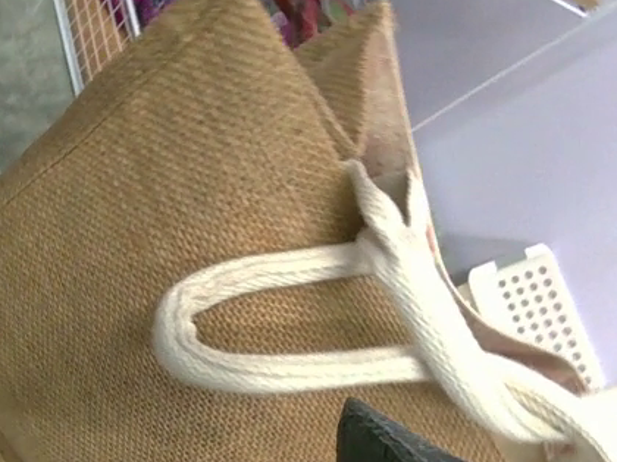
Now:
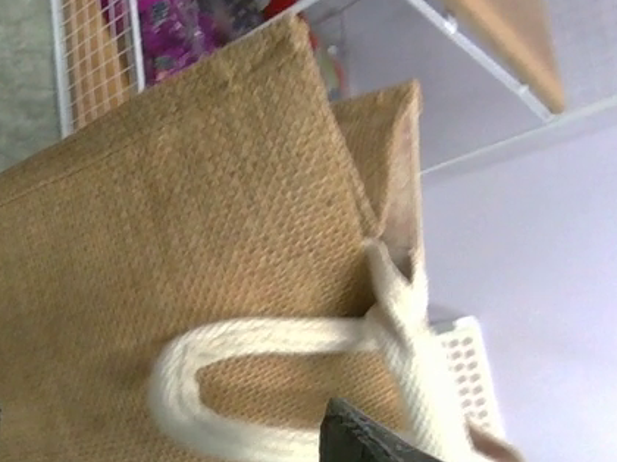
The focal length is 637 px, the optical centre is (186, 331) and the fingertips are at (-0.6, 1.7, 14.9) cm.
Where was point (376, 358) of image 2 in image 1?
[373, 277]
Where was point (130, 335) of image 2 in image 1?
[139, 295]
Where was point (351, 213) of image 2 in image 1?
[322, 139]
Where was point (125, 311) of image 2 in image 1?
[132, 274]
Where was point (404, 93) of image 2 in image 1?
[373, 14]
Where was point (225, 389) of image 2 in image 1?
[236, 331]
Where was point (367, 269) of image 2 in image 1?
[352, 191]
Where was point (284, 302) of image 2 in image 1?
[275, 238]
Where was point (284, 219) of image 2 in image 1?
[256, 156]
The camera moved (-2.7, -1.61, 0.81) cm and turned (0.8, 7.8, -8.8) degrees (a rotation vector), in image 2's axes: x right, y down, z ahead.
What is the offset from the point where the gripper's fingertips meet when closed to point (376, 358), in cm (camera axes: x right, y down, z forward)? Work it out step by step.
Same point in image 1: (373, 277)
Lens distortion: small
With the camera's turn undone = (373, 277) rotated by (-0.8, -7.8, 8.8) degrees = (287, 309)
Parallax in x = 287 - 376 = -89 px
Pixels from centre = 287 - 186 = 101 px
Depth = (focal length * move right - pixels from centre * move ahead) / parallax = (637 * (-2.7) - 101 * 0.81) / (-89) = (-1719.9 - 81.81) / (-89) = -1801.71 / (-89) = 20.2 cm
Right of the camera = (x - centre x) * depth / focal length = (376 - 186) * 20.2 / 637 = 6.0 cm
Down from the camera = (y - centre y) * depth / focal length = (358 - 331) * 20.2 / 637 = 0.9 cm
Offset = (right, down, depth) - fingertips = (6.0, 0.9, 20.2) - (-0.6, 1.7, 14.9) = (6.6, -0.8, 5.3) cm
Between the fingers? no
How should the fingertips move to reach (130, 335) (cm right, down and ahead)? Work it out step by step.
Same point in image 1: (139, 295)
Lens distortion: small
With the camera's turn undone = (139, 295) rotated by (-0.8, -7.8, 8.8) degrees = (56, 290)
Parallax in x = 56 - 130 = -74 px
Pixels from centre = 56 - 186 = -130 px
Depth = (focal length * move right - pixels from centre * move ahead) / parallax = (637 * (-2.7) - (-130) * 0.81) / (-74) = (-1719.9 - (-105.3)) / (-74) = -1614.6 / (-74) = 21.8 cm
Right of the camera = (x - centre x) * depth / focal length = (130 - 186) * 21.8 / 637 = -1.9 cm
Down from the camera = (y - centre y) * depth / focal length = (335 - 331) * 21.8 / 637 = 0.1 cm
Offset = (right, down, depth) - fingertips = (-1.9, 0.1, 21.8) - (-0.6, 1.7, 14.9) = (-1.3, -1.6, 6.9) cm
Between the fingers? no
